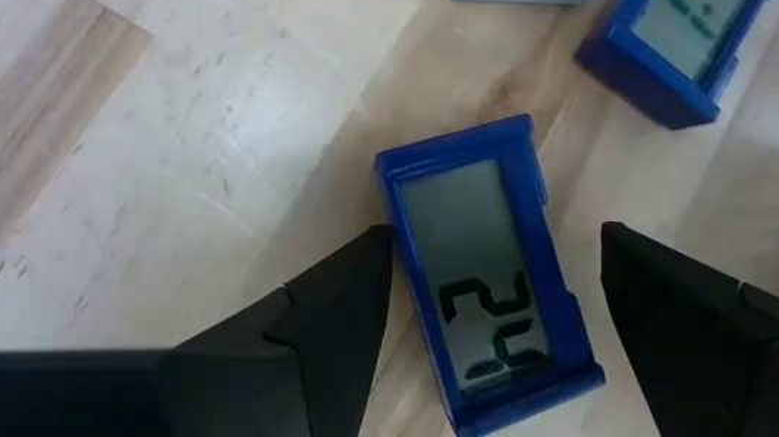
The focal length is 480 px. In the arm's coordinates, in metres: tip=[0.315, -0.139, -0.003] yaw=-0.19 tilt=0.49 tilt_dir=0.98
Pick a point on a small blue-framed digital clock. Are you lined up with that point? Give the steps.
Small blue-framed digital clock: at (514, 364)
Where the gripper would land: (507, 252)
Gap right in the picture ≈ 0.000 m
Gap up in the picture ≈ -0.023 m
Picture right, in the arm's axes = (cos(yaw), sin(yaw)) = (cos(-0.19), sin(-0.19)) = (0.982, -0.189)
Picture up, in the arm's axes = (-sin(yaw), cos(yaw)) = (0.189, 0.982)
Move = gap right × picture right + gap up × picture up = 0.000 × (0.982, -0.189) + (-0.023) × (0.189, 0.982) = (-0.004, -0.023) m
Target = tip + move = (0.315, -0.139) + (-0.004, -0.023) = (0.311, -0.162) m
Length of the move = √((-0.004)² + (-0.023)²) = 0.023 m
Lined up (within 0.02 m)? 0.023 ≥ 0.02, so no
